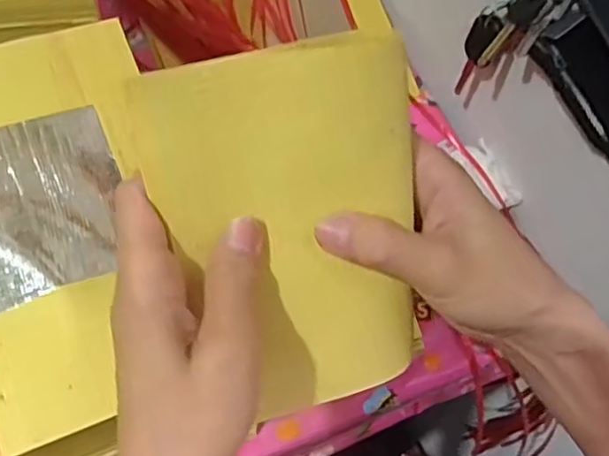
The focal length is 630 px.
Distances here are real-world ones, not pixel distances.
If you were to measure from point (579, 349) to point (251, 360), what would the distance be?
16.1cm

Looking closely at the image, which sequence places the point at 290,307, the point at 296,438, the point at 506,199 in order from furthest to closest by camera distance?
1. the point at 506,199
2. the point at 296,438
3. the point at 290,307

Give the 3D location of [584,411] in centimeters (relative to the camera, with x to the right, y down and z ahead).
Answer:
(13.9, 9.1, 32.0)

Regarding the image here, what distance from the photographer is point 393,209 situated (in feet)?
0.876

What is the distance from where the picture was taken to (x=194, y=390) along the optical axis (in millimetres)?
224

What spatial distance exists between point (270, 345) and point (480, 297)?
0.303 feet

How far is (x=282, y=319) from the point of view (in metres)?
0.280

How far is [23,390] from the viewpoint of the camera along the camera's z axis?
302mm

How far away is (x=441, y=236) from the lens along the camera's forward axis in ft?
0.909

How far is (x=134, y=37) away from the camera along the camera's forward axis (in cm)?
63.1

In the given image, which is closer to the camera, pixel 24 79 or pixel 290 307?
pixel 290 307

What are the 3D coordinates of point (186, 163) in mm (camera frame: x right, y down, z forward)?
(-46, -25, 248)

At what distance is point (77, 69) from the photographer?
1.250 ft

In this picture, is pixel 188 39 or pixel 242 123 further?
pixel 188 39

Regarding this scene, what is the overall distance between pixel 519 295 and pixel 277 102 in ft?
0.422

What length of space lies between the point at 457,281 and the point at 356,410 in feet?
0.854

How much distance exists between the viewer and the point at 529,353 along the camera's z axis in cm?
30.5

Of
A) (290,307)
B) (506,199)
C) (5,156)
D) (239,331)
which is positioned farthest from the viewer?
(506,199)

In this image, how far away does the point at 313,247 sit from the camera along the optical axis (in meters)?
0.272

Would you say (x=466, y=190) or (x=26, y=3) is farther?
(x=26, y=3)

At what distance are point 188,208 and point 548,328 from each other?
16.8 cm

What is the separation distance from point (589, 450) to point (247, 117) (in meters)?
0.259

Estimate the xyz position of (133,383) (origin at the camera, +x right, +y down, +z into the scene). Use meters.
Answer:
(-0.063, 0.057, 0.230)
